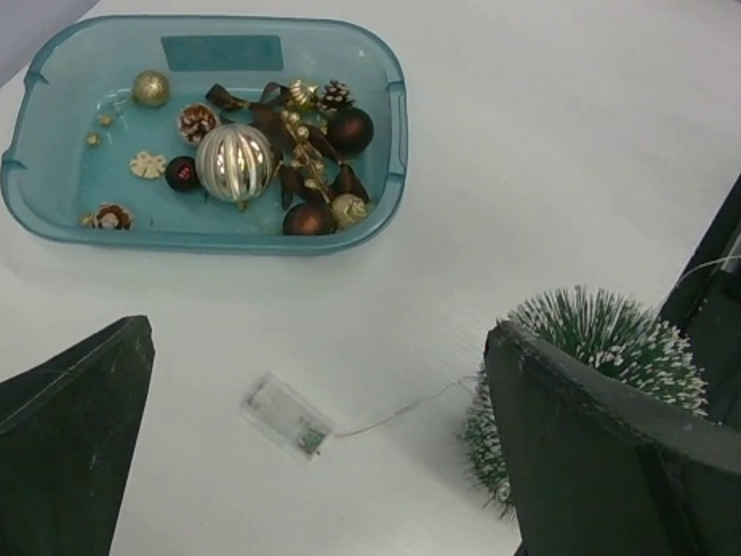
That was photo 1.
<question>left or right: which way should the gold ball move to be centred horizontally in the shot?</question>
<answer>Right</answer>
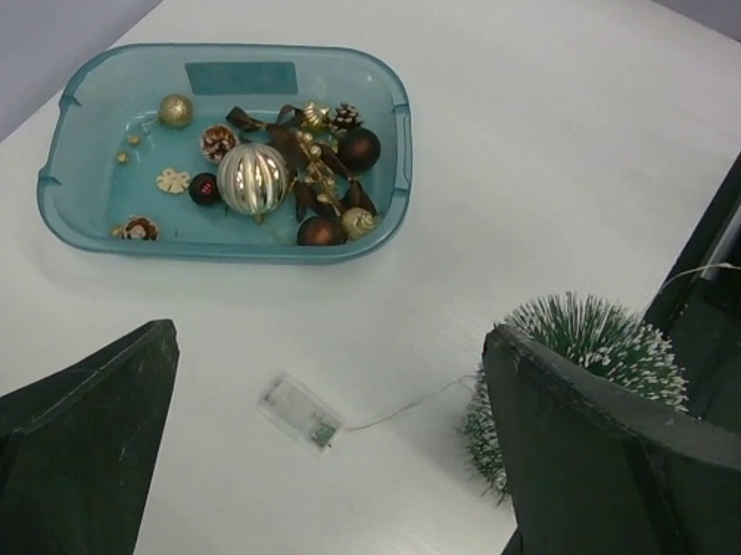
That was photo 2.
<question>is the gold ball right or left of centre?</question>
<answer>Left</answer>
